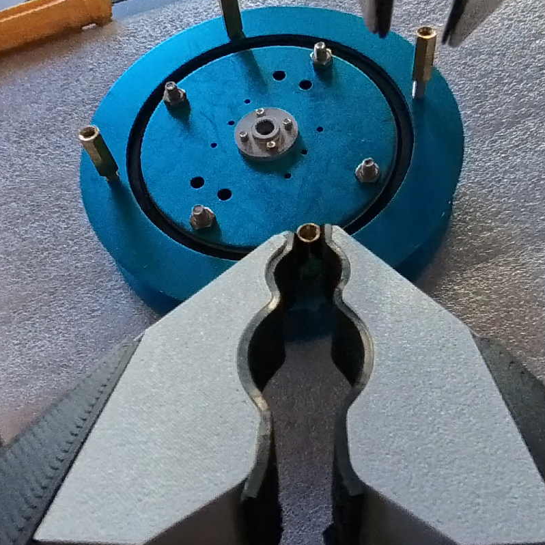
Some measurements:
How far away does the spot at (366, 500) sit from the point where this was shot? Approximately 6.8 cm
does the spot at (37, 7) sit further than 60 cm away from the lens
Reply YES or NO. NO
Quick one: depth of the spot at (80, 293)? Approximately 18.8 cm
